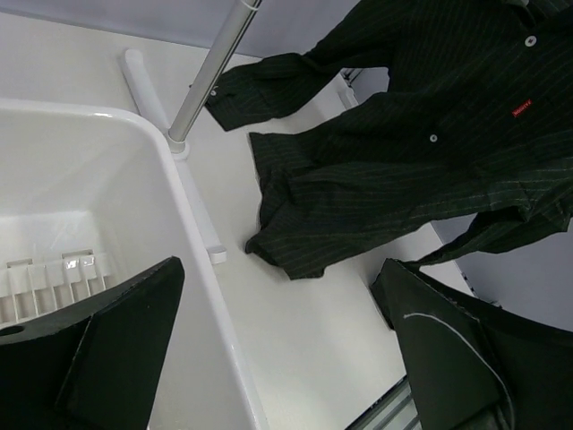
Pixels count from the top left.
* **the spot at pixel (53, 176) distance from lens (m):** 0.326
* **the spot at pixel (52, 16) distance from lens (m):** 0.531
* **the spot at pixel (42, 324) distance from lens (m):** 0.077
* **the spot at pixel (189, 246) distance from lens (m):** 0.287
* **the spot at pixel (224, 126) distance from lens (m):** 0.607
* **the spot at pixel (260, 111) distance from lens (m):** 0.656
